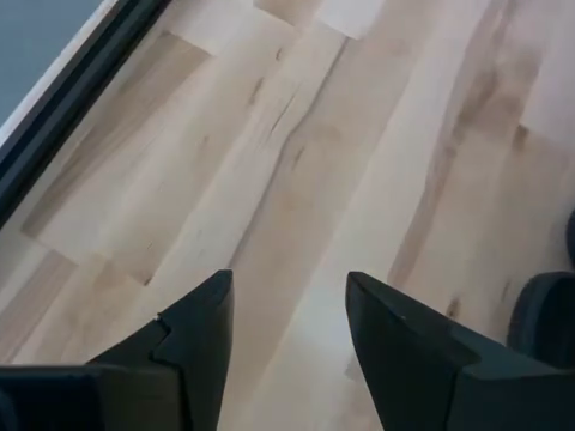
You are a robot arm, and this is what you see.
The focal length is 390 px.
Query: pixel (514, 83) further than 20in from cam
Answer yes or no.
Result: No.
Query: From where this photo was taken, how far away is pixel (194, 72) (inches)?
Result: 10.7in.
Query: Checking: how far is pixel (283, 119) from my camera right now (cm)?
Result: 27.4cm.
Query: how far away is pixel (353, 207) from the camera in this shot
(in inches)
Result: 10.5in.
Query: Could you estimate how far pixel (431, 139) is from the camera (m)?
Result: 0.289m.
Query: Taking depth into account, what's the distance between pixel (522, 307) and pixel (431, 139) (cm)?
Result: 12.5cm.
